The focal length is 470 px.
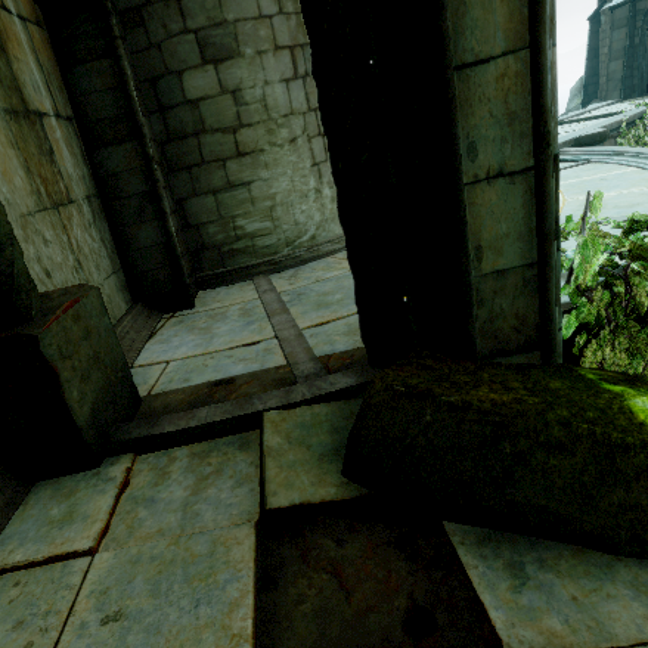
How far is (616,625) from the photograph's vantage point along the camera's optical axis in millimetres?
1554

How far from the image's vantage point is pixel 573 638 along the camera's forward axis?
1.53 metres

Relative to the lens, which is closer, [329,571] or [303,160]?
[329,571]

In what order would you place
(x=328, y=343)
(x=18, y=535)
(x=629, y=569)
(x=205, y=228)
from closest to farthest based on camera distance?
(x=629, y=569)
(x=18, y=535)
(x=328, y=343)
(x=205, y=228)

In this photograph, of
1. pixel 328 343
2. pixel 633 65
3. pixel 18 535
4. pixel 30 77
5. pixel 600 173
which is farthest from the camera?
pixel 633 65

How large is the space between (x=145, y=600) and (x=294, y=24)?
272 inches

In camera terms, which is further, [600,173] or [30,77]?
[600,173]

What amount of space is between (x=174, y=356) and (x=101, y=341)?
1.39 metres

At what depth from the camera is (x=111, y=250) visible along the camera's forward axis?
5597 millimetres

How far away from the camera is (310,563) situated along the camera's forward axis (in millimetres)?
1956

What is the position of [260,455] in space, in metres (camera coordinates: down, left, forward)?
(0.76, 0.38, 2.68)

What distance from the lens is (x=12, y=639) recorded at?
1.75m

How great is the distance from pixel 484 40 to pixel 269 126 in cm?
475

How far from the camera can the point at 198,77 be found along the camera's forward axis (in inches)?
239

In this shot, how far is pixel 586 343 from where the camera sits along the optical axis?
3474 mm

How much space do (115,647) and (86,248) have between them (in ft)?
13.8

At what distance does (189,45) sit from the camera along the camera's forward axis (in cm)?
594

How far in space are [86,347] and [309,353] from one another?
1.72m

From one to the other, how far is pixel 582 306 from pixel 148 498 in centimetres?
290

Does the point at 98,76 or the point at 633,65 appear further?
the point at 633,65

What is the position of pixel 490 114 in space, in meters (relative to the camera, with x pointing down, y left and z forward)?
(-1.00, -0.78, 2.37)

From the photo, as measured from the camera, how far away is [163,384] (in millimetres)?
3970

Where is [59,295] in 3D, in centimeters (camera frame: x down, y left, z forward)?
(-21, 196, 330)
